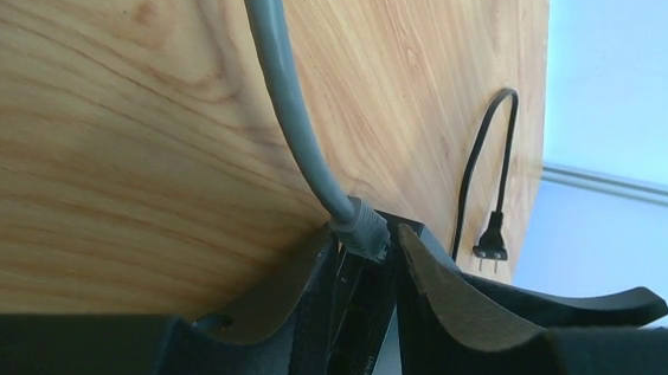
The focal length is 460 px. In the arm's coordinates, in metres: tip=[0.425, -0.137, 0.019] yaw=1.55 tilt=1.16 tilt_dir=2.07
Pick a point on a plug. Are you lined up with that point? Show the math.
Plug: pixel (361, 228)
Going straight down, the gripper lands at: (363, 238)
Error right in the image ≈ -0.009 m
Error up in the image ≈ 0.009 m
Image right, in the arm's axes = (cos(yaw), sin(yaw)) = (cos(1.55), sin(1.55)) = (0.021, 1.000)
Image up, in the arm's axes = (-sin(yaw), cos(yaw)) = (-1.000, 0.021)
Move = error right × image right + error up × image up = -0.009 × (0.021, 1.000) + 0.009 × (-1.000, 0.021) = (-0.009, -0.009) m
Goal = tip + move = (0.425, -0.137) + (-0.009, -0.009) = (0.416, -0.146) m
Distance to move = √((-0.009)² + (-0.009)²) = 0.013 m
Lined up (within 0.02 m)? 0.013 < 0.02, so yes
